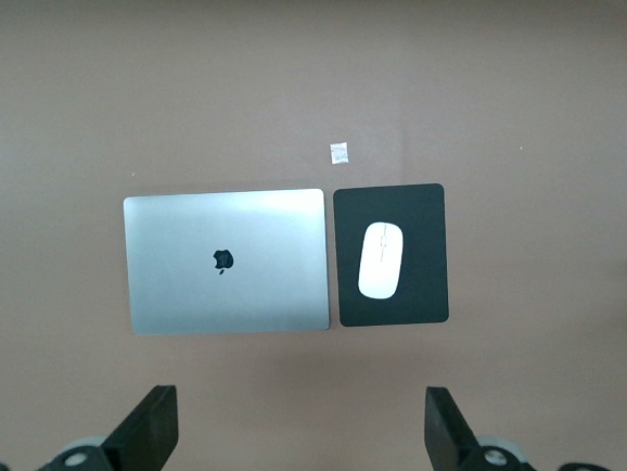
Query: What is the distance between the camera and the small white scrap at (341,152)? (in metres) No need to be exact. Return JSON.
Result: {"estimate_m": 0.62}
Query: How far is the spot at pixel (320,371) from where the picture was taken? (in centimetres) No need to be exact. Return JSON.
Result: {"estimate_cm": 64}
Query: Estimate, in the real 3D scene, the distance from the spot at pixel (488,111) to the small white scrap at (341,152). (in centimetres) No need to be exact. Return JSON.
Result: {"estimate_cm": 22}
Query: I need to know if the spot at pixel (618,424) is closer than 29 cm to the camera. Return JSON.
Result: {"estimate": false}
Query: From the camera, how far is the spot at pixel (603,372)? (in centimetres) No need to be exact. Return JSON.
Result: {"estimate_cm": 61}
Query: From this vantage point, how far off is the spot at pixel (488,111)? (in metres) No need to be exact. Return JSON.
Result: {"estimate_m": 0.60}
